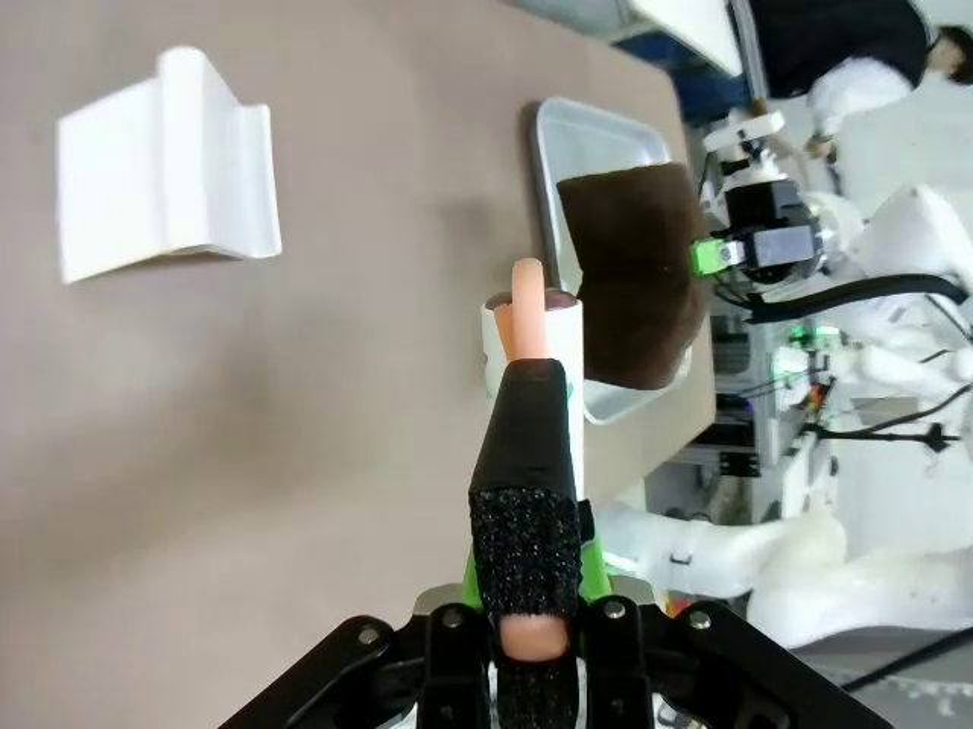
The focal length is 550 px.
Query: Could a hand that only just wraps around the white stand located at x=163, y=160 manage to wrap around the black sponge-like block located at x=525, y=527?
Result: yes
Query: If a slot were cut just big enough for the white stand located at x=163, y=160 to pass through lying flat, could the black sponge-like block located at x=525, y=527 also pass through it?
Result: yes
